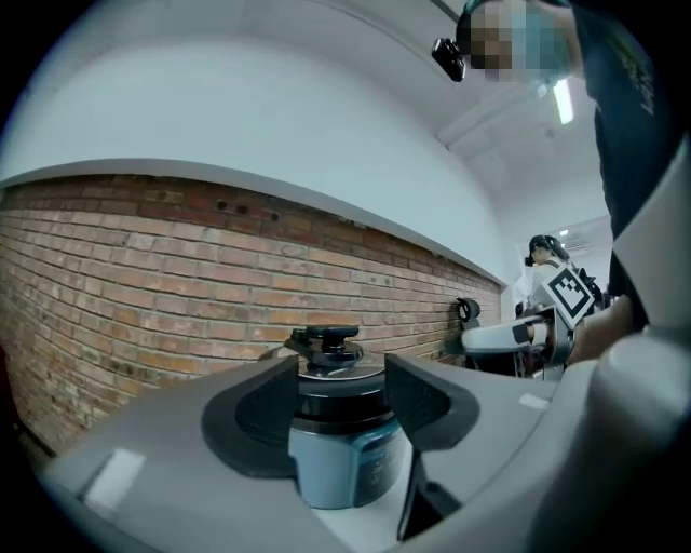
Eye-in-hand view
Tell me the distance from the viewpoint to the spot at (332, 312).
[1] 59.7 centimeters [2] 113.1 centimeters
1
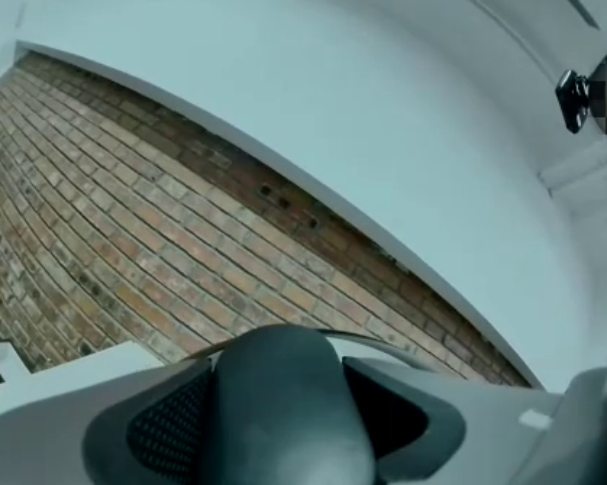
Tell me the distance from the viewpoint to the spot at (252, 342).
[1] 15.3 centimeters [2] 10.7 centimeters [3] 7.5 centimeters
2
